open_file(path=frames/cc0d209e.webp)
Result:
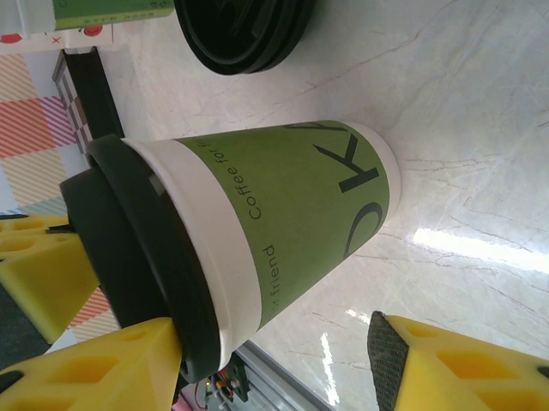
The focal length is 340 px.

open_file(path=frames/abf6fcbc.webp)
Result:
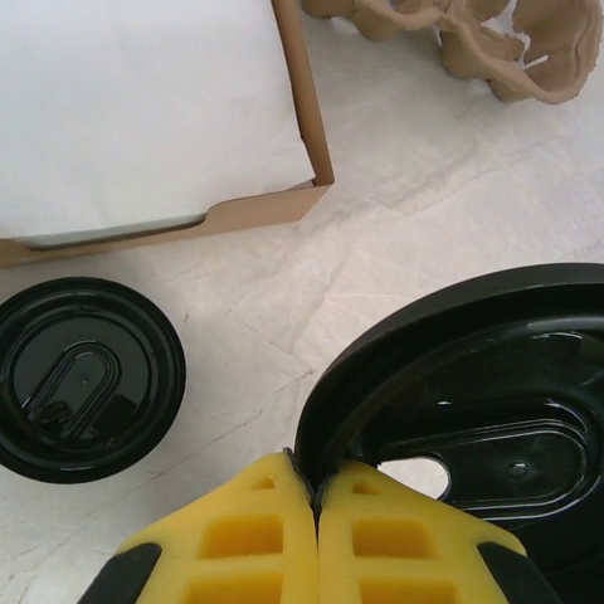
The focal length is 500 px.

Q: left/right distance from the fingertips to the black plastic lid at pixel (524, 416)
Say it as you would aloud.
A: right: four centimetres
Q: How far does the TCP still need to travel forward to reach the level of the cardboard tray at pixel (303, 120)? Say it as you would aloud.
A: twenty centimetres
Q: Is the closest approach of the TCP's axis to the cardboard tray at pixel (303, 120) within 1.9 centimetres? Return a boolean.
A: false
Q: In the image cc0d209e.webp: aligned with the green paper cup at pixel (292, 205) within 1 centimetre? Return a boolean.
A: false
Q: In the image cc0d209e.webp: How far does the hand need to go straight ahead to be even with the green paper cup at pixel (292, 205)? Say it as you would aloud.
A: three centimetres
